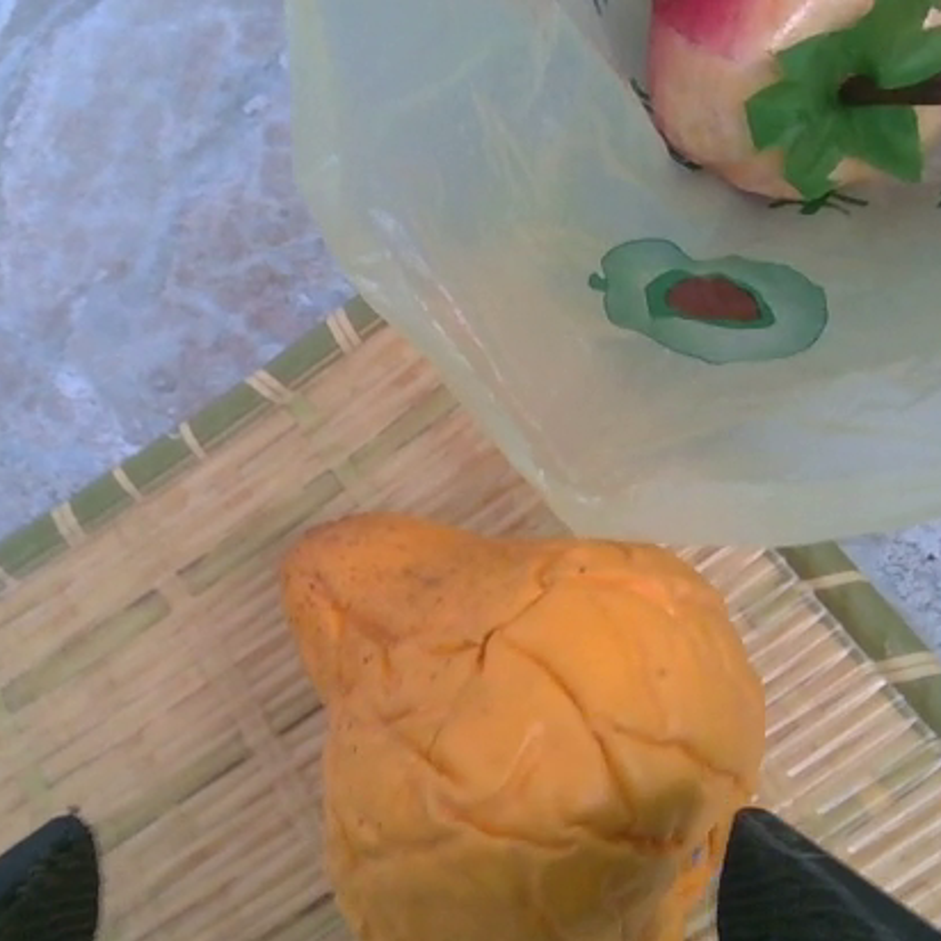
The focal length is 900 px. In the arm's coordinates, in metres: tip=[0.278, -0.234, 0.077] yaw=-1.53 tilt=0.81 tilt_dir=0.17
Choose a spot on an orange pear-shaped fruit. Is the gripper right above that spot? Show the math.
Orange pear-shaped fruit: pixel (526, 754)
Where the gripper would land: (417, 860)
Offset right in the picture ≈ 0.012 m
Offset up in the picture ≈ 0.011 m
Picture right, in the arm's axes = (cos(yaw), sin(yaw)) = (cos(-1.53), sin(-1.53)) = (0.041, -0.999)
Picture up, in the arm's axes = (-sin(yaw), cos(yaw)) = (0.999, 0.041)
Move = offset right × picture right + offset up × picture up = 0.012 × (0.041, -0.999) + 0.011 × (0.999, 0.041) = (0.011, -0.012) m
Target = tip + move = (0.278, -0.234) + (0.011, -0.012) = (0.289, -0.246) m
Distance to move = √(0.011² + (-0.012)²) = 0.016 m
Lined up (within 0.02 m)? 0.016 < 0.02, so yes
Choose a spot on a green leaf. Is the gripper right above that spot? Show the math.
Green leaf: pixel (791, 92)
Where the gripper would land: (417, 860)
Offset right in the picture ≈ 0.065 m
Offset up in the picture ≈ 0.127 m
Picture right, in the arm's axes = (cos(yaw), sin(yaw)) = (cos(-1.53), sin(-1.53)) = (0.041, -0.999)
Picture up, in the arm's axes = (-sin(yaw), cos(yaw)) = (0.999, 0.041)
Move = offset right × picture right + offset up × picture up = 0.065 × (0.041, -0.999) + 0.127 × (0.999, 0.041) = (0.130, -0.060) m
Target = tip + move = (0.278, -0.234) + (0.130, -0.060) = (0.408, -0.294) m
Distance to move = √(0.130² + (-0.060)²) = 0.143 m
Lined up (within 0.02 m)? 0.143 ≥ 0.02, so no
